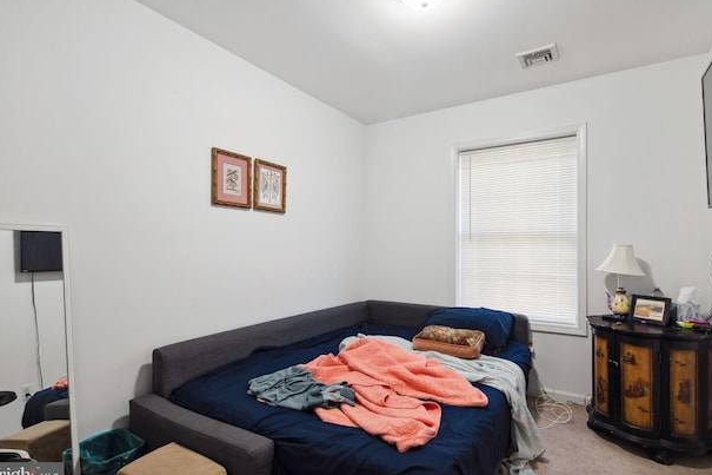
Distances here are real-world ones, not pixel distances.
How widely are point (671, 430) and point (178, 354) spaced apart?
3010 millimetres

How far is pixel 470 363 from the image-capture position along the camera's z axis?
7.86ft

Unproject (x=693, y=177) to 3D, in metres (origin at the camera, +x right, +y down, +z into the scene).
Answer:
(2.44, -0.43, 2.59)

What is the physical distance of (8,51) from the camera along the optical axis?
162 cm

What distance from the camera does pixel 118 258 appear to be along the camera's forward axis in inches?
78.5

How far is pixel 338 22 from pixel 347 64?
517mm

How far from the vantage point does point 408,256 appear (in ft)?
12.5

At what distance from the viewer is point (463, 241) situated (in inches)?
142

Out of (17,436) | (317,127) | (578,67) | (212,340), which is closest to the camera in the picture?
(17,436)

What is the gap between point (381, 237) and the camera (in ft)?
13.1

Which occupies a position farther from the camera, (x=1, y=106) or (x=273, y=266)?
(x=273, y=266)

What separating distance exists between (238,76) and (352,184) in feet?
5.37

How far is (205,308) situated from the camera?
7.97ft

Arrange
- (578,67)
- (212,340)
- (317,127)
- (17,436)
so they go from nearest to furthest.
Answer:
1. (17,436)
2. (212,340)
3. (578,67)
4. (317,127)

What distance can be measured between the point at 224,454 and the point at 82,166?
157 centimetres

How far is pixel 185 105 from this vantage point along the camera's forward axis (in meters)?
2.33

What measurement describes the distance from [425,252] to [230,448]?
2601mm

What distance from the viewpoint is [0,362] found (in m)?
1.56

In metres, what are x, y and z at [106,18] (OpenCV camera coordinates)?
(-1.33, -1.17, 1.94)

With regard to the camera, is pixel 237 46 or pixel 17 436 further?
pixel 237 46

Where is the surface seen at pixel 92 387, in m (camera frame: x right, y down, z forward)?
(-1.36, 0.77, 1.88)

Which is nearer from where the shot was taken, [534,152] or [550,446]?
[550,446]

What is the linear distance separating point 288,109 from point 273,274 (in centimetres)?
142
